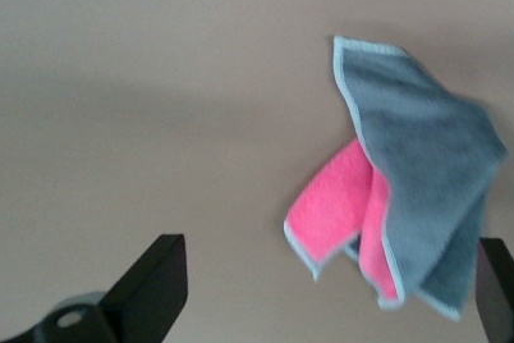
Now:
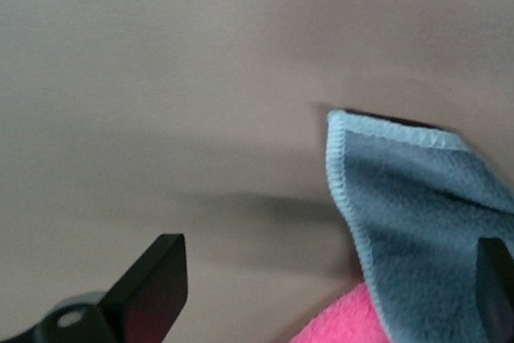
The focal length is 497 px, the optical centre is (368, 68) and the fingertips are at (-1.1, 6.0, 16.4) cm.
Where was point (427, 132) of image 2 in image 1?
[385, 47]
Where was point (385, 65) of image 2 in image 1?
[362, 13]
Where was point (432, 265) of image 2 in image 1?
[391, 118]
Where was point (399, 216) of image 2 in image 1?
[373, 93]
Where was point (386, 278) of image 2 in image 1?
[367, 127]
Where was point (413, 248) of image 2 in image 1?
[381, 110]
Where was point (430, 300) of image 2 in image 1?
[391, 135]
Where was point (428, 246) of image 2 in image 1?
[389, 108]
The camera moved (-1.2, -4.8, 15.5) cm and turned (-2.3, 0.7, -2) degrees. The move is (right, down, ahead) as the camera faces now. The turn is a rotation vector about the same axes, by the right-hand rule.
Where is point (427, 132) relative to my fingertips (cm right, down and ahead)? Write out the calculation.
In image 1: (385, 47)
Lens distortion: small
Corrected for the turn = (385, 47) rotated by (2.3, -0.7, 2) degrees = (380, 27)
Shift in y = 27 - 132 = -105 px
Pixels from centre = 27 - 68 = -41 px
Depth = (focal length * move down - pixels from centre * move ahead) / shift = (497 * (-4.8) - (-41) * 15.5) / (-105) = (-2385.6 - (-635.5)) / (-105) = -1750.1 / (-105) = 16.7 cm
Right of the camera = (x - centre x) * depth / focal length = (427 - 368) * 16.7 / 497 = 2.0 cm
Down from the camera = (y - centre y) * depth / focal length = (132 - 68) * 16.7 / 497 = 2.2 cm
Offset = (right, down, depth) - fingertips = (2.0, 2.2, 16.7) - (-1.1, 6.0, 16.4) = (3.1, -3.8, 0.3) cm
Between the fingers? no
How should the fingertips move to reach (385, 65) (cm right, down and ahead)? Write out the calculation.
In image 1: (362, 13)
Lens distortion: small
Corrected for the turn = (362, 13) rotated by (2.3, -0.7, 2) degrees = (358, -8)
Shift in y = -8 - 65 = -73 px
Pixels from centre = -8 - 68 = -76 px
Depth = (focal length * move down - pixels from centre * move ahead) / shift = (497 * (-4.8) - (-76) * 15.5) / (-73) = (-2385.6 - (-1178)) / (-73) = -1207.6 / (-73) = 16.5 cm
Right of the camera = (x - centre x) * depth / focal length = (385 - 368) * 16.5 / 497 = 0.6 cm
Down from the camera = (y - centre y) * depth / focal length = (65 - 68) * 16.5 / 497 = -0.1 cm
Offset = (right, down, depth) - fingertips = (0.6, -0.1, 16.5) - (-1.1, 6.0, 16.4) = (1.7, -6.1, 0.1) cm
Between the fingers? no
